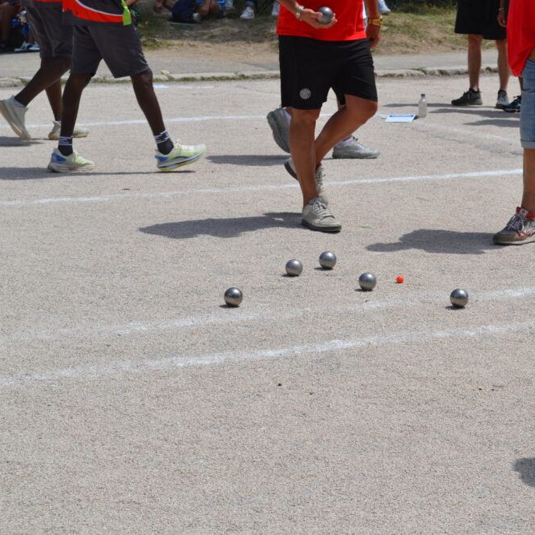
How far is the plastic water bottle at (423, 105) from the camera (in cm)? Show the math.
Edge pixels: (424, 93), (421, 118)
True size ≈ 27.5 cm
Size in pixels = √((424 − 421)² + (118 − 93)²) = 25 px
Focal length ≈ 1060 px
Depth = focal length × true size / size in pixels = 1060 × 27.5 / 25 = 1166.0 cm
